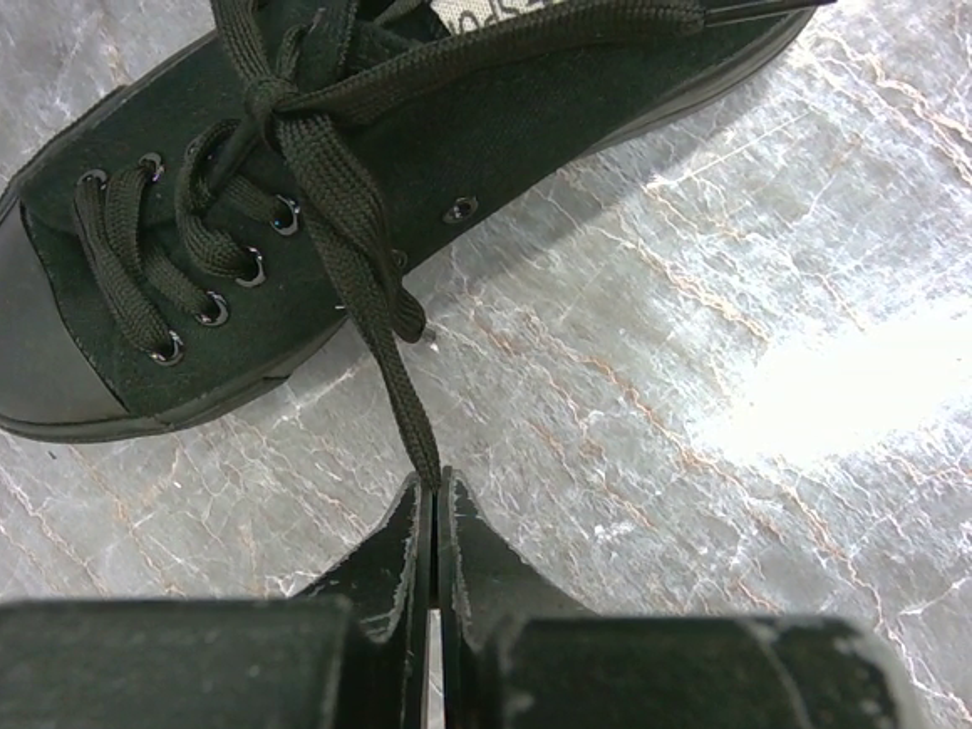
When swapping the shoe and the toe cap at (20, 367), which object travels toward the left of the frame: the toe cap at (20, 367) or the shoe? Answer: The shoe.
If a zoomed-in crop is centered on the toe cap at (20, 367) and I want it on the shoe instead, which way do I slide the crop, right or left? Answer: Right.
